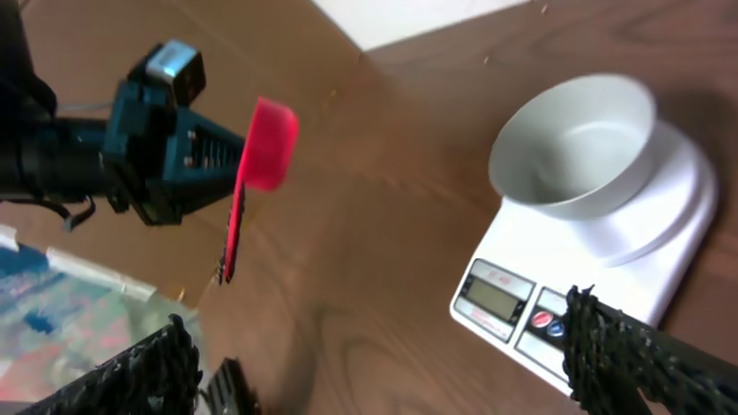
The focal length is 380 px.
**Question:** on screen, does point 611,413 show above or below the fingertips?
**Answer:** below

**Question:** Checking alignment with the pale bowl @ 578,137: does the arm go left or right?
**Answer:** right

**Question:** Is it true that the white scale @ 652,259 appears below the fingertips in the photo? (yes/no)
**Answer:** no

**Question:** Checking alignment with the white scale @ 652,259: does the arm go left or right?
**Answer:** right

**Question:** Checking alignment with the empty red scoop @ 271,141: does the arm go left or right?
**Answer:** left

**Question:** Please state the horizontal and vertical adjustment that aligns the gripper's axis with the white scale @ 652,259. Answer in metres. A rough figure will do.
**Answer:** right: 0.19m; down: 0.07m

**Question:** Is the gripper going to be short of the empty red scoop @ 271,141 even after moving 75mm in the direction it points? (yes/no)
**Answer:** yes

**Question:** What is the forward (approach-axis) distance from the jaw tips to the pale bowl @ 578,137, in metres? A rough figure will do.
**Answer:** 0.25m

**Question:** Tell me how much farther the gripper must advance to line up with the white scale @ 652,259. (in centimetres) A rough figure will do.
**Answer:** 14cm

